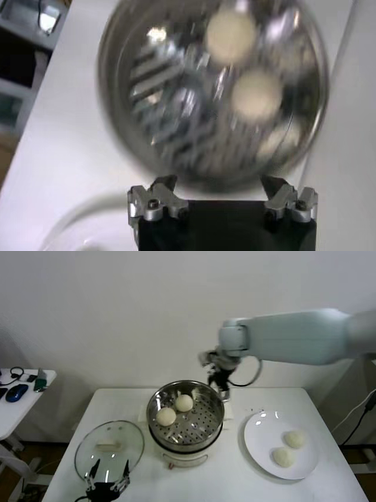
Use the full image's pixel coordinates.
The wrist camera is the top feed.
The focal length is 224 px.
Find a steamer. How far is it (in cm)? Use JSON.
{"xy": [158, 102], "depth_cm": 33.2}
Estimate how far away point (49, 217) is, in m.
0.432
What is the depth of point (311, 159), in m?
0.533
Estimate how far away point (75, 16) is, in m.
0.438
